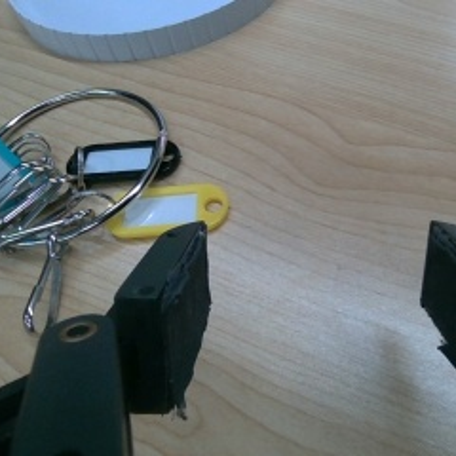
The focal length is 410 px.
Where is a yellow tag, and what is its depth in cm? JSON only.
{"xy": [170, 206], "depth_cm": 16.0}
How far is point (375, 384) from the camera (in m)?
0.12
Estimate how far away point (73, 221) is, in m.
0.15
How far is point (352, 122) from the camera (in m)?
0.18
